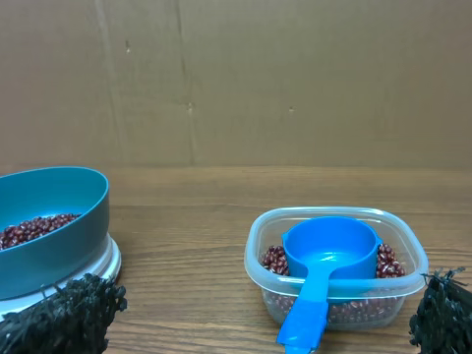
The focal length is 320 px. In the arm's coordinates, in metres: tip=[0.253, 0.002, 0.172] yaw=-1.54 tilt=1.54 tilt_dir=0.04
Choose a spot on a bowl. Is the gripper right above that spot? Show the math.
Bowl: at (8, 273)
Going straight down, the gripper lands: below the image
Gap right in the image ≈ -0.213 m
Gap up in the image ≈ 0.121 m
Image right, in the arm's axes = (cos(yaw), sin(yaw)) = (cos(-1.54), sin(-1.54)) = (0.031, -1.000)
Image up, in the arm's axes = (-sin(yaw), cos(yaw)) = (1.000, 0.031)
Move = gap right * image right + gap up * image up = -0.213 * (0.031, -1.000) + 0.121 * (1.000, 0.031) = (0.114, 0.217) m
Goal = tip + move = (0.253, 0.002) + (0.114, 0.217) = (0.367, 0.219) m
Length of the move = sqrt(0.114^2 + 0.217^2) = 0.245 m
Lined up (within 0.02 m)? 0.245 >= 0.02, so no
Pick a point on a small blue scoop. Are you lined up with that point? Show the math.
Small blue scoop: at (330, 244)
Going straight down, the gripper lands: below the image
Gap right in the image ≈ 0.059 m
Gap up in the image ≈ 0.199 m
Image right, in the arm's axes = (cos(yaw), sin(yaw)) = (cos(-1.54), sin(-1.54)) = (0.031, -1.000)
Image up, in the arm's axes = (-sin(yaw), cos(yaw)) = (1.000, 0.031)
Move = gap right * image right + gap up * image up = 0.059 * (0.031, -1.000) + 0.199 * (1.000, 0.031) = (0.201, -0.053) m
Goal = tip + move = (0.253, 0.002) + (0.201, -0.053) = (0.454, -0.051) m
Length of the move = sqrt(0.201^2 + (-0.053)^2) = 0.208 m
Lined up (within 0.02 m)? 0.208 >= 0.02, so no
